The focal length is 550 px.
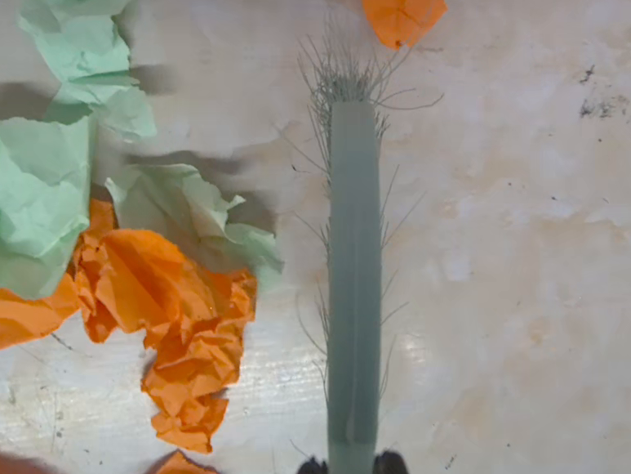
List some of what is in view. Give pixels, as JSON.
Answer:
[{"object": "teal brush", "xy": [353, 259]}]

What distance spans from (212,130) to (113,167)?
4.1 centimetres

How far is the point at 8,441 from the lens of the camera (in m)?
0.242

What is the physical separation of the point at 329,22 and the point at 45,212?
130 millimetres

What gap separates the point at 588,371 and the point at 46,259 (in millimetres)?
256

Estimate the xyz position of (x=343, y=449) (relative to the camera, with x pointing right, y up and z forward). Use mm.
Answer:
(5, -34, 99)

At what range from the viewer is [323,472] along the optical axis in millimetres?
92

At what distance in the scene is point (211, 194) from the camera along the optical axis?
0.218 meters

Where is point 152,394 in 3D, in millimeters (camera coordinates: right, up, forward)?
(-64, -57, 231)

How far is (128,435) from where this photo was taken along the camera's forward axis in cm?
25.0

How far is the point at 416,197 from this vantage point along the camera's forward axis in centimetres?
24.4

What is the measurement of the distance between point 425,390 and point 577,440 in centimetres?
9.3

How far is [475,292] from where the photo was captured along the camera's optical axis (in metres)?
0.260

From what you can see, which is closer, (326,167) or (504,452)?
(326,167)

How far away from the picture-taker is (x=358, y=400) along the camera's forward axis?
0.338ft

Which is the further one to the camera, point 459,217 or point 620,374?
point 620,374

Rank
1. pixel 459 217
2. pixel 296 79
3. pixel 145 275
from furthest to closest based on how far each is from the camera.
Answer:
1. pixel 459 217
2. pixel 296 79
3. pixel 145 275

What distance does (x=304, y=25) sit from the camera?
8.63 inches
